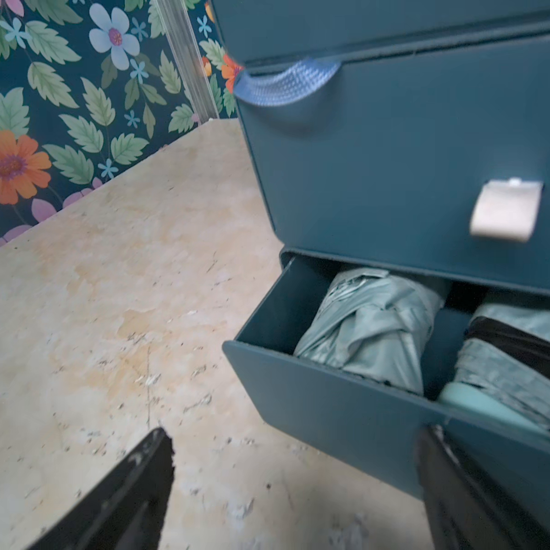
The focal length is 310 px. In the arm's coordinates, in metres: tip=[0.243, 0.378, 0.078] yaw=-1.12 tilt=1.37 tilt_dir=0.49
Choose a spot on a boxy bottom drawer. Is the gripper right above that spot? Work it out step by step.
Boxy bottom drawer: pixel (333, 394)
Where the gripper would land: (318, 519)
Offset right in the picture ≈ 0.015 m
Offset up in the picture ≈ 0.020 m
Picture right, in the arm's axes = (cos(yaw), sin(yaw)) = (cos(-1.12), sin(-1.12)) = (0.436, -0.900)
Picture up, in the arm's axes = (-sin(yaw), cos(yaw)) = (0.900, 0.436)
Move = offset right * picture right + offset up * picture up = 0.015 * (0.436, -0.900) + 0.020 * (0.900, 0.436) = (0.025, -0.005) m
Goal = tip + move = (0.243, 0.378) + (0.025, -0.005) = (0.268, 0.373) m
Length of the move = sqrt(0.025^2 + (-0.005)^2) = 0.025 m
Lined up (within 0.02 m)? 0.025 >= 0.02, so no
